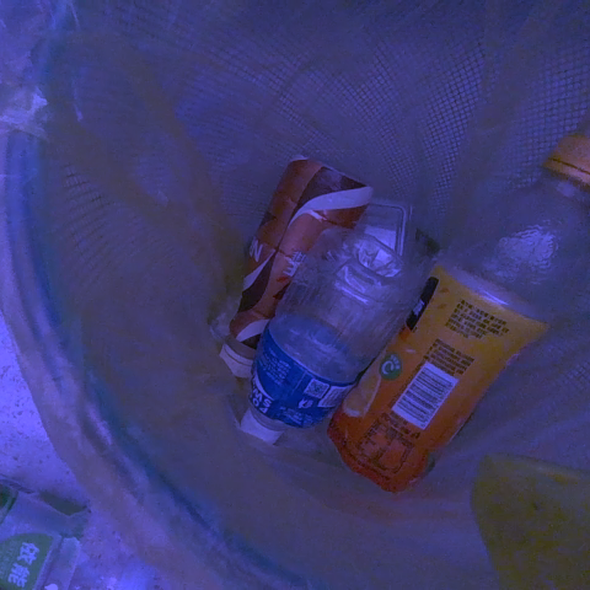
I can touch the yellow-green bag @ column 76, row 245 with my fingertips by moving 43 millimeters left, 26 millimeters up and 59 millimeters forward.
